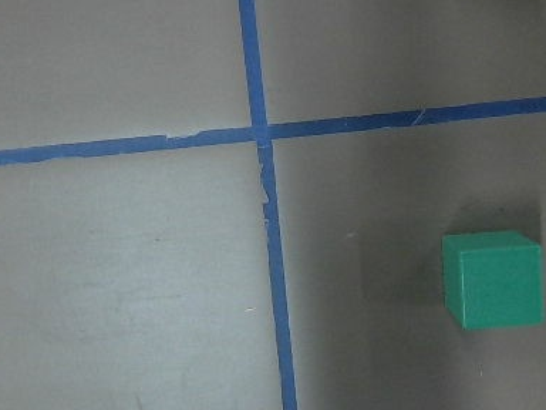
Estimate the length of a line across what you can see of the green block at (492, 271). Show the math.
Actual size ≈ 5.9 cm
Endpoints: (490, 233), (495, 327)
Size in the image = √((495 − 490)² + (327 − 233)²) = 94 px
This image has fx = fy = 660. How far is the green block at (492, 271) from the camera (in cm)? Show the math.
Distance from the camera = focal length × actual size / size in the image = 660 × 5.9 / 94 = 41.4 cm
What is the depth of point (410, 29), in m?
0.422
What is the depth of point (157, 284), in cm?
45.0
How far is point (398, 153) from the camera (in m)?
0.434
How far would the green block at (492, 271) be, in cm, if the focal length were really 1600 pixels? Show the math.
Distance from the camera = focal length × actual size / size in the image = 1600 × 5.9 / 94 = 100.4 cm
